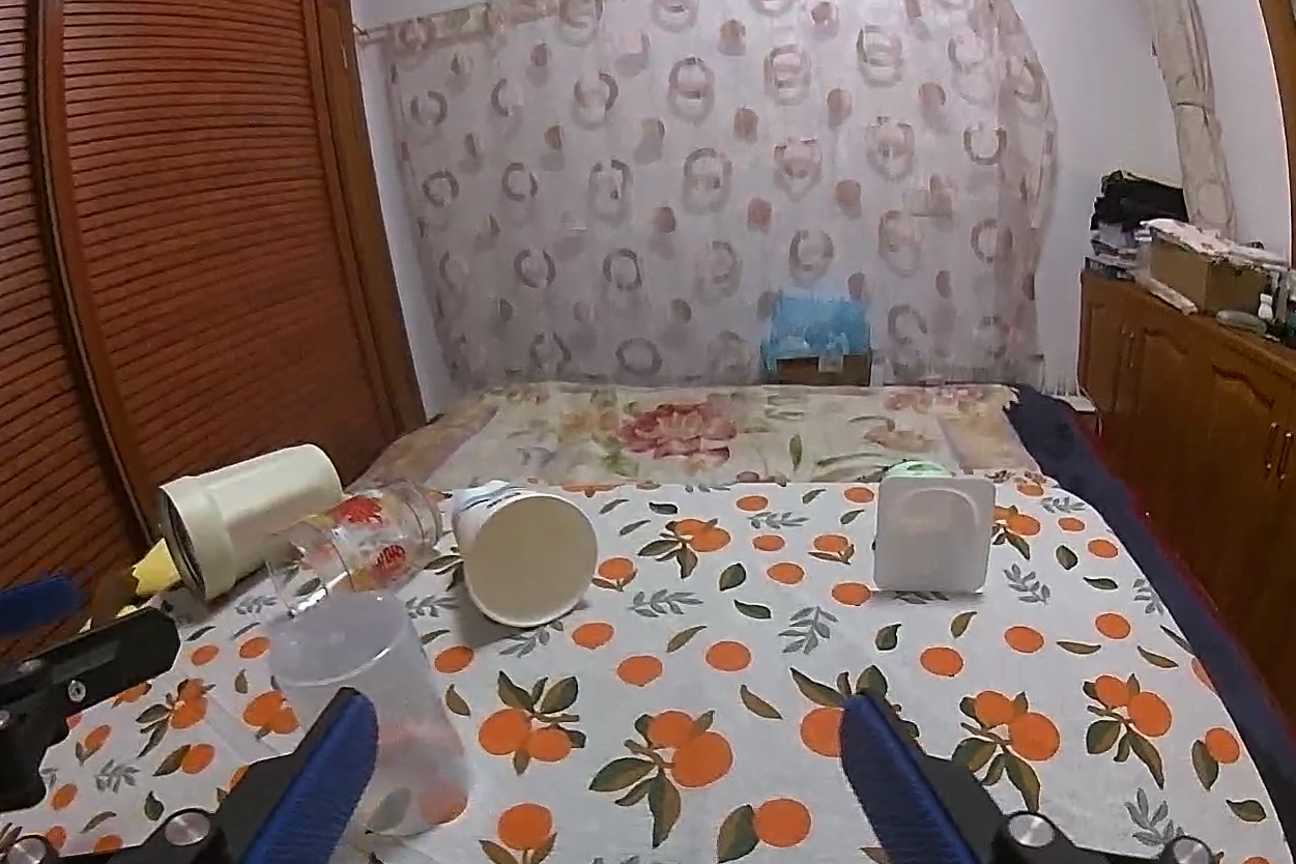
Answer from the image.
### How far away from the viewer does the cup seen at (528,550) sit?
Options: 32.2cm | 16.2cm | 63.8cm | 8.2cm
32.2cm

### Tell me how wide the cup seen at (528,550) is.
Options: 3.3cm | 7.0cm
7.0cm

